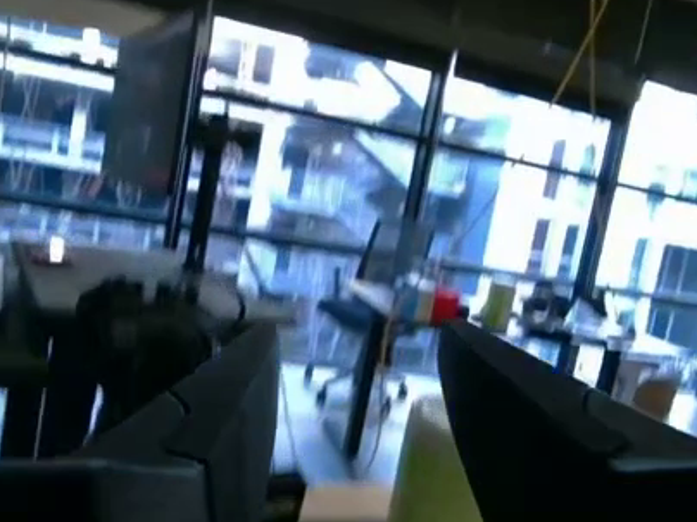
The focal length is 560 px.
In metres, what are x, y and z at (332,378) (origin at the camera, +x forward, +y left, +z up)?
(3.560, 0.110, -0.738)

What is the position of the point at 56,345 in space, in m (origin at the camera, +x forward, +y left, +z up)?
(0.805, 0.434, -0.125)

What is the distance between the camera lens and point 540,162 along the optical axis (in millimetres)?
4094

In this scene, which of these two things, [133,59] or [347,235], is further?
[347,235]

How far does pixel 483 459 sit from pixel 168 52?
1.13 meters

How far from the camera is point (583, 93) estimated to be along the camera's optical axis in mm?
4077

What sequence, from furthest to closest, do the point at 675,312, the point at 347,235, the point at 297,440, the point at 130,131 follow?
the point at 675,312 → the point at 347,235 → the point at 297,440 → the point at 130,131

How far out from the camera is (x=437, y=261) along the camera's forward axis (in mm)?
3962

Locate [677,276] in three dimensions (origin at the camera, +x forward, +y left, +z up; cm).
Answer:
(464.9, -263.4, -12.1)

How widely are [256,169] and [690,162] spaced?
3.38 meters

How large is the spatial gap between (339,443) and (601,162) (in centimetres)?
290.0

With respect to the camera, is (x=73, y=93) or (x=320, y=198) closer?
(x=73, y=93)

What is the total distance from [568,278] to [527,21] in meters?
1.89

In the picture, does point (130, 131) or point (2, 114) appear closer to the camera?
point (130, 131)

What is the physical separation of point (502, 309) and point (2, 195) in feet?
9.10

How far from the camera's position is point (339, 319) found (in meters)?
3.09

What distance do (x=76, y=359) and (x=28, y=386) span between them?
0.09 m

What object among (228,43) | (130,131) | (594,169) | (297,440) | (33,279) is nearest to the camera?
(33,279)

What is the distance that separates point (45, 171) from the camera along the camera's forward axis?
10.204 ft

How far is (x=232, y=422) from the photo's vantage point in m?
0.07

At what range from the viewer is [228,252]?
11.613 feet

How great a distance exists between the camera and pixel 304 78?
11.609ft

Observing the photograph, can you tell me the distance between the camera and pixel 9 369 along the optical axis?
789 millimetres
